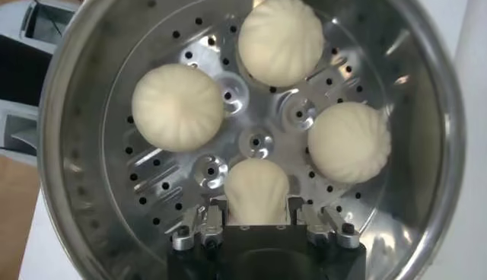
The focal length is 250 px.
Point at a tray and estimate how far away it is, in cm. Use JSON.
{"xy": [261, 114], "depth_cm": 24.5}
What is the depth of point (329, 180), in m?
0.249
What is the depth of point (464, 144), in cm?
17.0
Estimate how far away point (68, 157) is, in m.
0.184
